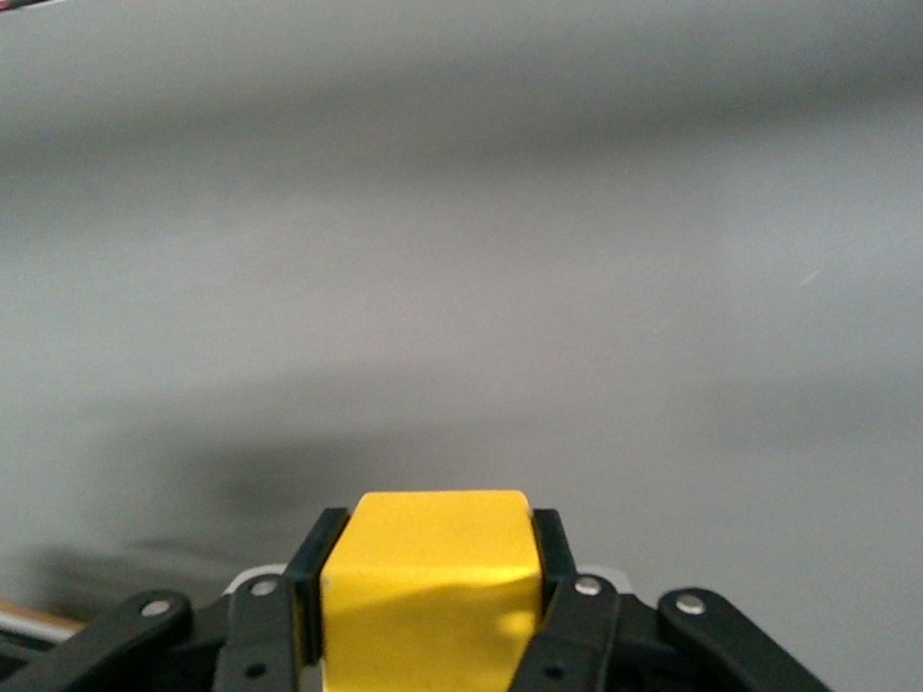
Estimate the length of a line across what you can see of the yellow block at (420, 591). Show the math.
True size: about 4.4 cm
Opposite edges: (322, 591), (540, 591)
Apparent size = 540 - 322 = 218 px
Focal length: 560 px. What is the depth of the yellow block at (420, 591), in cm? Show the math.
Depth = focal length * true size / apparent size = 560 * 4.4 / 218 = 11.3 cm
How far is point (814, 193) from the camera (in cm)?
43.4
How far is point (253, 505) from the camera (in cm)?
54.2
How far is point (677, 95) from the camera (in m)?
0.43
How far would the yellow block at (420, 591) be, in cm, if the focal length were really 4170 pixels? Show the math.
Depth = focal length * true size / apparent size = 4170 * 4.4 / 218 = 84.2 cm
